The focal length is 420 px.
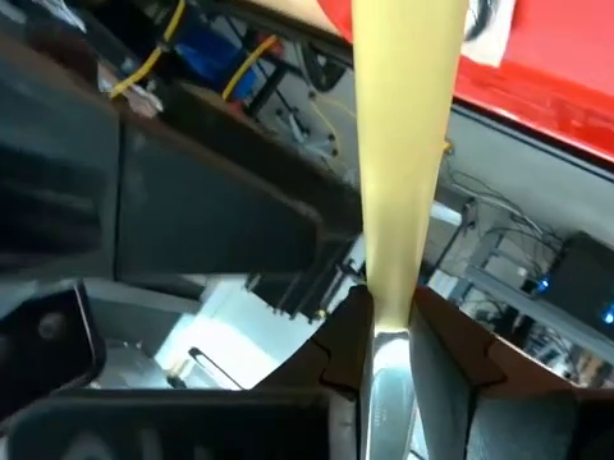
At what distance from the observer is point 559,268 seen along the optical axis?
2.412 m

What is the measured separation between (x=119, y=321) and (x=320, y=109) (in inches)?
119.43

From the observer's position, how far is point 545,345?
2.838 meters

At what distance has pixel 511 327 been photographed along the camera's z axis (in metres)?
2.978

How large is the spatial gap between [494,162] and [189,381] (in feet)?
12.342

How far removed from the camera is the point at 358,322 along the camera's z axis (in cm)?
8.1

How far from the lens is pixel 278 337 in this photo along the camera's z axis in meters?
4.657

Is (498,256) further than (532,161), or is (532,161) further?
(498,256)

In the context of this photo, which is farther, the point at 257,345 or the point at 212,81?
the point at 257,345

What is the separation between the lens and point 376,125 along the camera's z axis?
76 mm

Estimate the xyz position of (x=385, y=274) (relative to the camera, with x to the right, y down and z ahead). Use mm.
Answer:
(18, 10, 95)

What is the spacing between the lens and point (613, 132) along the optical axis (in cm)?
27.0

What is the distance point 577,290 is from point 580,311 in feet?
0.402

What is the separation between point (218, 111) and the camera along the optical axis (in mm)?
131

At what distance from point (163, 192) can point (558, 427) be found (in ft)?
0.221

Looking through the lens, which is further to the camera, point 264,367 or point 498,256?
point 264,367

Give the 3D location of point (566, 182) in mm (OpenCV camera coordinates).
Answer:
(1271, -237, 1906)

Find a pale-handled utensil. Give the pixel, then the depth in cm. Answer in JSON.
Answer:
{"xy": [398, 153], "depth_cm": 7.8}
